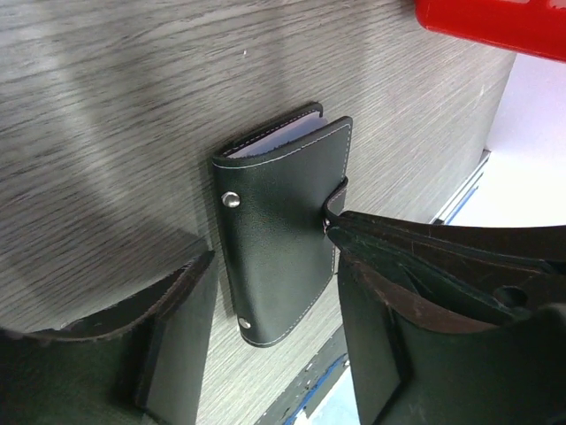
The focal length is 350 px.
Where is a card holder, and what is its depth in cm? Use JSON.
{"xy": [271, 190], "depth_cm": 13.8}
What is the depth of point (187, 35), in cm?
10.5
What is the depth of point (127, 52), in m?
0.094
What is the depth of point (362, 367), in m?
0.103
